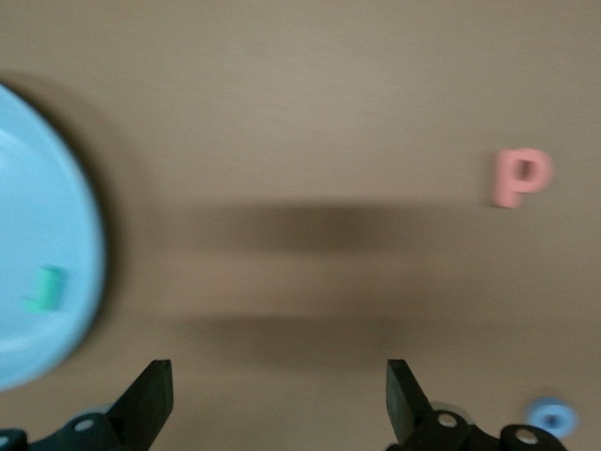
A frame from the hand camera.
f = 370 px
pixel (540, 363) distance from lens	23.0 centimeters
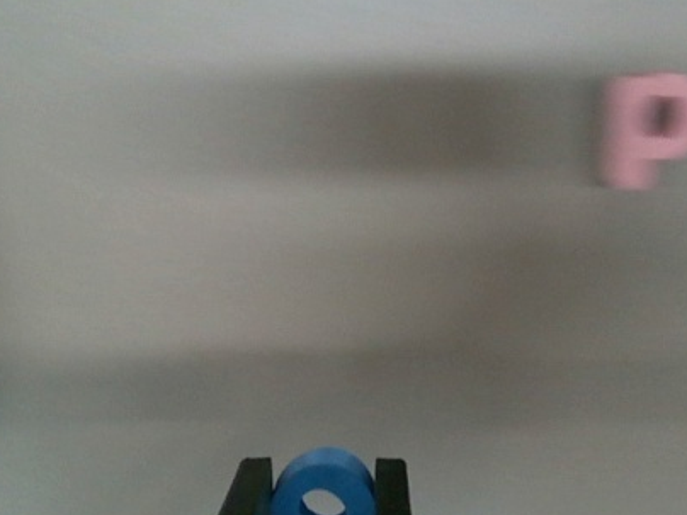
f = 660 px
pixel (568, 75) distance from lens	18.5 centimeters
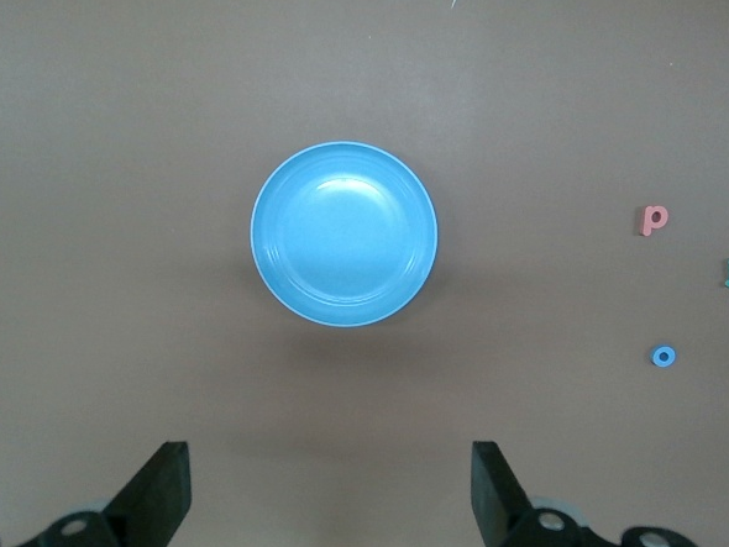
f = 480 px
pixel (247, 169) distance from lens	51.7 centimeters
